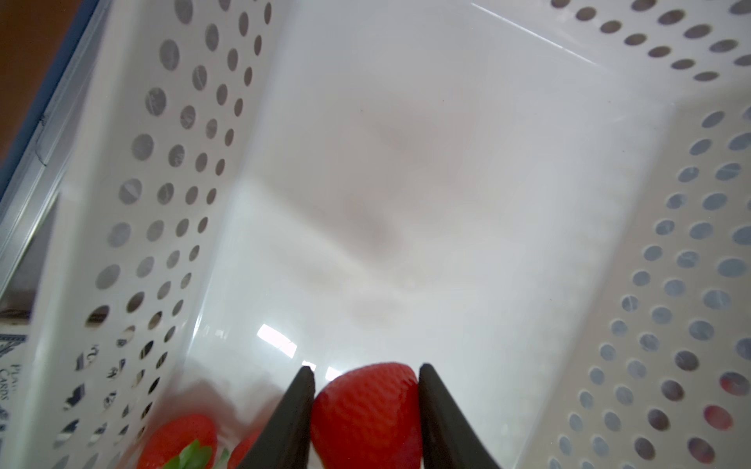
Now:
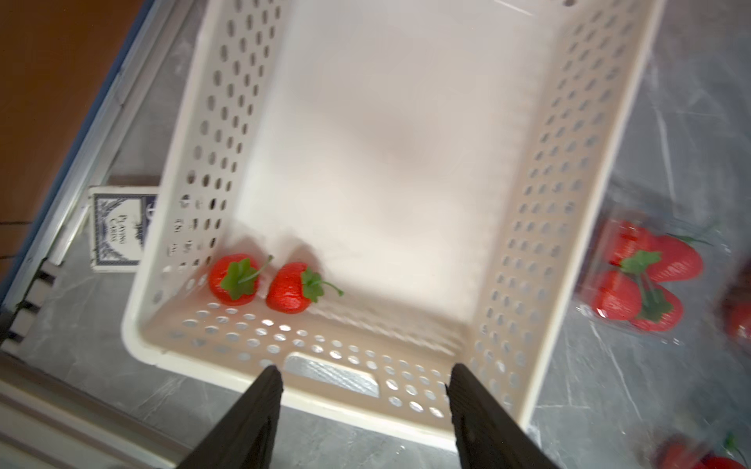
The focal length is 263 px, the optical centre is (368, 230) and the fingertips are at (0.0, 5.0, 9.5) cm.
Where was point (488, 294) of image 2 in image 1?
out of view
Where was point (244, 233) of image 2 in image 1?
[198, 376]
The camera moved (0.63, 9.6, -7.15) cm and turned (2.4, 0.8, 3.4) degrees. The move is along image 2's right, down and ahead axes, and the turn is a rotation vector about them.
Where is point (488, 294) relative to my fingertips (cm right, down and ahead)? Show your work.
In image 1: out of view, so can't triangulate
Estimated depth: about 23.7 cm
Right of the camera: about 10.9 cm
Down from the camera: about 5.4 cm
Offset = (right, down, depth) - fingertips = (10.9, 5.4, 23.7) - (0.0, 5.0, 9.5) = (10.9, 0.4, 14.2) cm
Would closing now pinch that exact spot? no
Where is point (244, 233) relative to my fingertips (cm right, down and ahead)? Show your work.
In image 1: (198, 376)
Lens distortion: small
With the camera's turn undone = (198, 376) rotated by (-2.4, -0.8, -3.4) degrees = (198, 403)
Parallax in y = 403 - 233 = 170 px
Pixels from centre = 403 - 230 = 173 px
Depth = (focal length * move down - pixels from centre * move ahead) / parallax = (263 * 9.6 - 173 * (-7.15)) / 170 = (2524.8 - (-1236.95)) / 170 = 3761.75 / 170 = 22.1 cm
Right of the camera = (x - centre x) * depth / focal length = (244 - 368) * 22.1 / 263 = -10.4 cm
Down from the camera = (y - centre y) * depth / focal length = (233 - 230) * 22.1 / 263 = 0.3 cm
Offset = (right, down, depth) - fingertips = (-10.4, 0.3, 22.1) - (0.0, 5.0, 9.5) = (-10.4, -4.7, 12.6) cm
Would closing now pinch that exact spot? no
